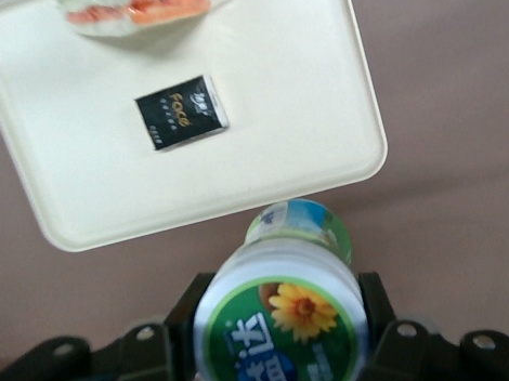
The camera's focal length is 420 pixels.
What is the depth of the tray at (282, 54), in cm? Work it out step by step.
Actual span ≈ 38.8 cm
Edge pixels: (6, 144), (357, 32)
Span in the image = √((357 - 6)² + (144 - 32)²) = 368 px
Distance = focal length · actual span / span in the image = 420 · 38.8 / 368 = 44.3 cm
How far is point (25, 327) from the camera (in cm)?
48.3
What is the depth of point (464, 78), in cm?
41.0
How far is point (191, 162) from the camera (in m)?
0.437
